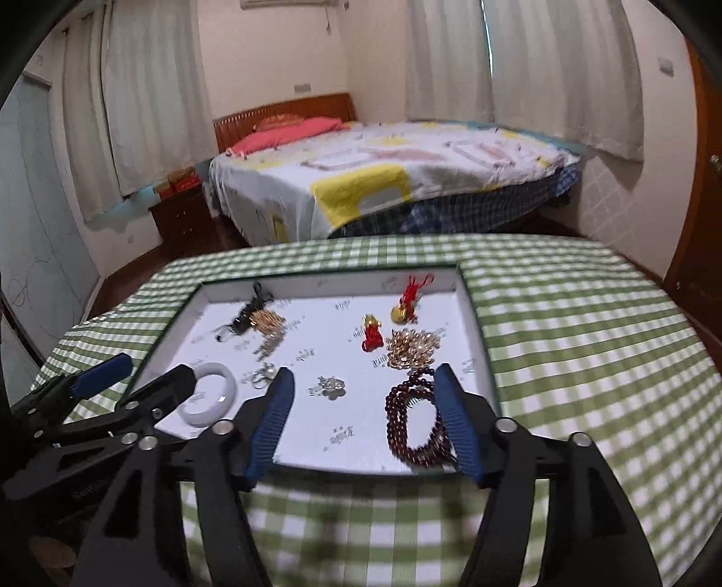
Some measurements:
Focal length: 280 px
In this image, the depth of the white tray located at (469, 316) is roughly 9.4 inches.
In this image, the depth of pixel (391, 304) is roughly 11.6 inches.
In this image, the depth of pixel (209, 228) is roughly 74.0 inches.
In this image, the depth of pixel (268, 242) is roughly 33.9 inches.
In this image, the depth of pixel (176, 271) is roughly 19.5 inches.
